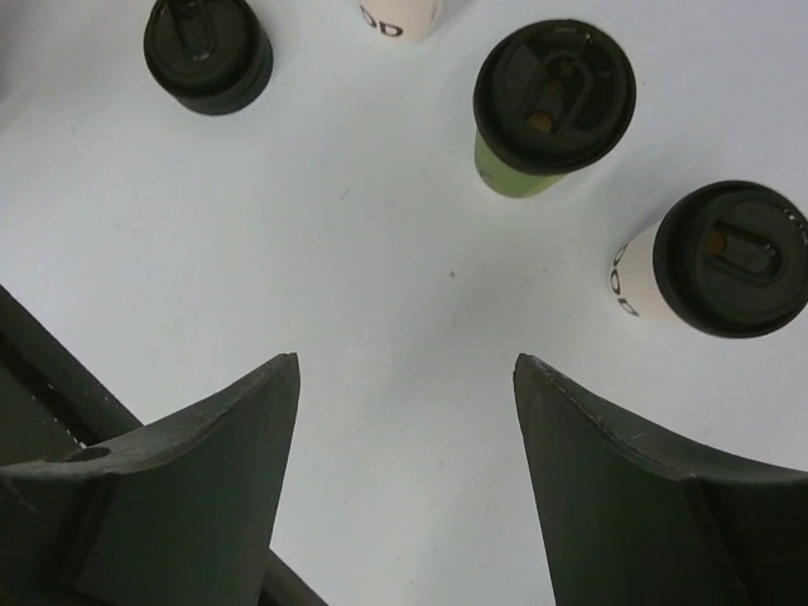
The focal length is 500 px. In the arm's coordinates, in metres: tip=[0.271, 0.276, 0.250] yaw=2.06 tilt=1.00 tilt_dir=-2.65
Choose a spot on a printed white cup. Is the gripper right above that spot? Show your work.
Printed white cup: pixel (405, 22)
Going straight down, the gripper lands at: (413, 362)
Error right in the image ≈ -0.004 m
Error up in the image ≈ 0.247 m
Image right, in the arm's axes = (cos(yaw), sin(yaw)) = (cos(2.06), sin(2.06)) = (-0.470, 0.883)
Image up, in the arm's axes = (-sin(yaw), cos(yaw)) = (-0.883, -0.470)
Move = error right × image right + error up × image up = -0.004 × (-0.470, 0.883) + 0.247 × (-0.883, -0.470) = (-0.216, -0.120) m
Target = tip + move = (0.271, 0.276) + (-0.216, -0.120) = (0.055, 0.156) m
Distance to move = √((-0.216)² + (-0.120)²) = 0.247 m
Lined up (within 0.02 m)? 0.247 ≥ 0.02, so no
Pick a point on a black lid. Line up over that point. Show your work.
Black lid: pixel (557, 87)
Going straight down, the gripper lands at: (413, 362)
Error right in the image ≈ 0.081 m
Error up in the image ≈ 0.147 m
Image right, in the arm's axes = (cos(yaw), sin(yaw)) = (cos(2.06), sin(2.06)) = (-0.470, 0.883)
Image up, in the arm's axes = (-sin(yaw), cos(yaw)) = (-0.883, -0.470)
Move = error right × image right + error up × image up = 0.081 × (-0.470, 0.883) + 0.147 × (-0.883, -0.470) = (-0.168, 0.002) m
Target = tip + move = (0.271, 0.276) + (-0.168, 0.002) = (0.103, 0.278) m
Distance to move = √((-0.168)² + 0.002²) = 0.168 m
Lined up already (within 0.02 m)? 0.168 ≥ 0.02, so no
